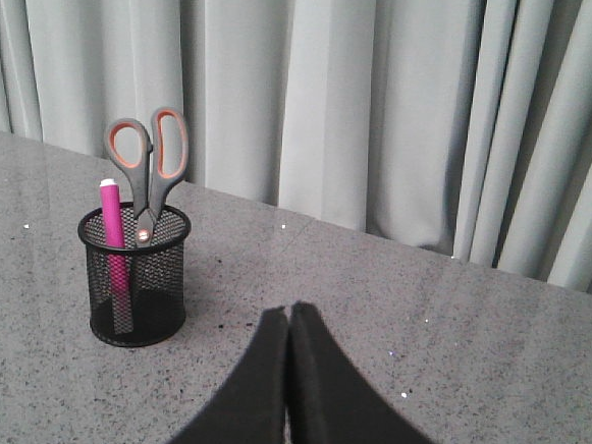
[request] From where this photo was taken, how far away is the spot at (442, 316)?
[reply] Roughly 20.2 in.
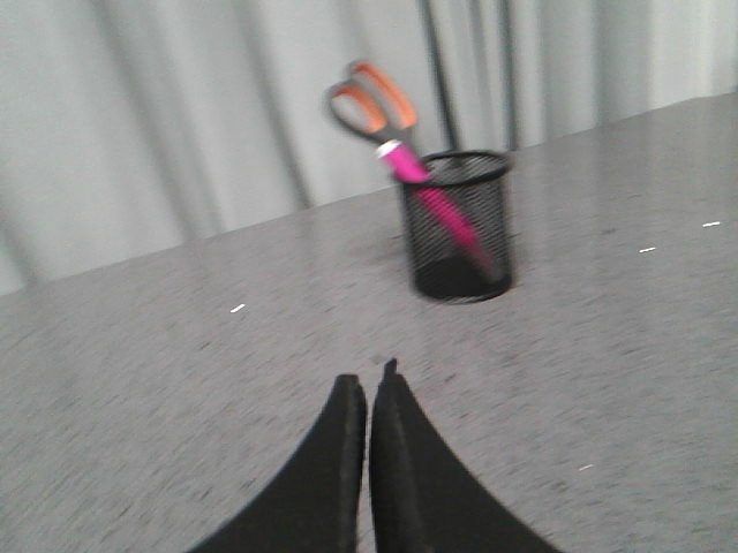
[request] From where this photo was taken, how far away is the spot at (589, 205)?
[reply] Roughly 22.3 in.
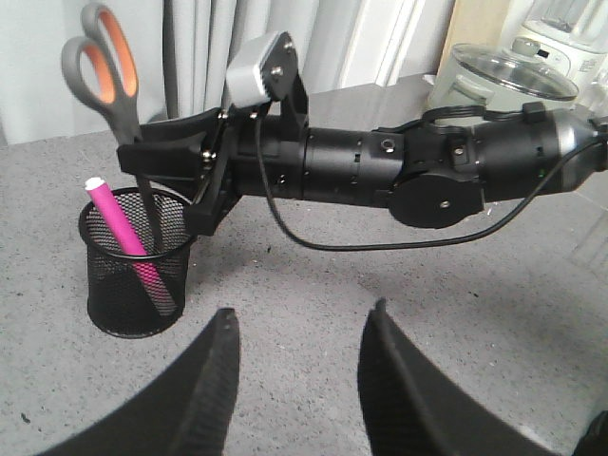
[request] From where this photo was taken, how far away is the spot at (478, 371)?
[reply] Roughly 17.8 in.
